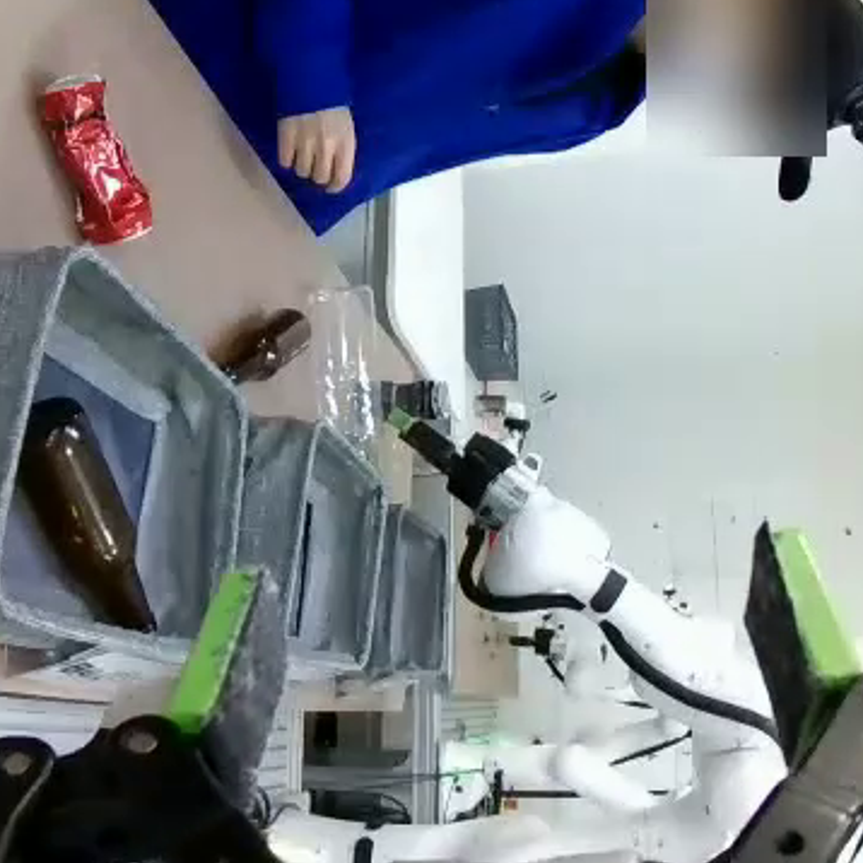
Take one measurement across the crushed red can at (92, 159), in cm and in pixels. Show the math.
Physical span ≈ 4.8 cm
Endpoints: (63, 170), (124, 148)
Apparent span = sqrt((124 - 63)^2 + (170 - 148)^2) = 65 px
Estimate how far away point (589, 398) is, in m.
3.500
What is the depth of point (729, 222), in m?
2.671
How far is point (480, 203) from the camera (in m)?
2.816
